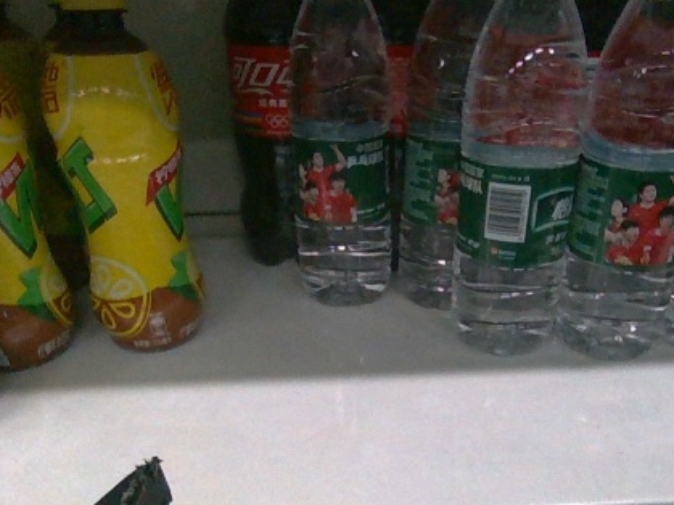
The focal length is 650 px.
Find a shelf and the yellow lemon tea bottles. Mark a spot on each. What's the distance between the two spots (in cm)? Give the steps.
Shelf: at (324, 426), depth: about 33.7 cm
Yellow lemon tea bottles: at (116, 169), depth: about 33.2 cm
Offset across the image: about 17.1 cm
Depth offset = 33.7 - 33.2 = 0.5 cm
Total distance = sqrt(offset across the image^2 + depth offset^2) = sqrt(17.1^2 + 0.5^2) = 17.1 cm
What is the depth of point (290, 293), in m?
0.463
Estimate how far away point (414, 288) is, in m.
0.444
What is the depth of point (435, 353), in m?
0.396
